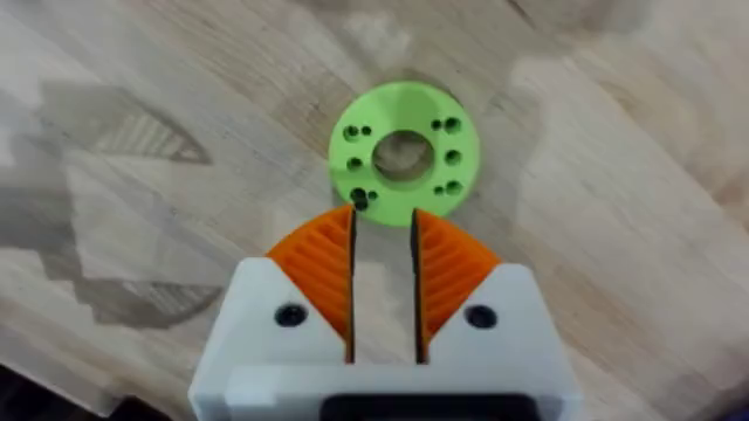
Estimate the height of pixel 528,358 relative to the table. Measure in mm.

192

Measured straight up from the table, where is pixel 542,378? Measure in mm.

198

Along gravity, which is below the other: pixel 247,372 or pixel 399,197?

pixel 399,197

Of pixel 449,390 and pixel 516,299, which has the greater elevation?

pixel 449,390

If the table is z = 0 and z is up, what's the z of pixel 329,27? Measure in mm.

0

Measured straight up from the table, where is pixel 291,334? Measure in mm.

185

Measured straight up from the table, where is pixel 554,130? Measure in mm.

0

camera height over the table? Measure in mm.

264

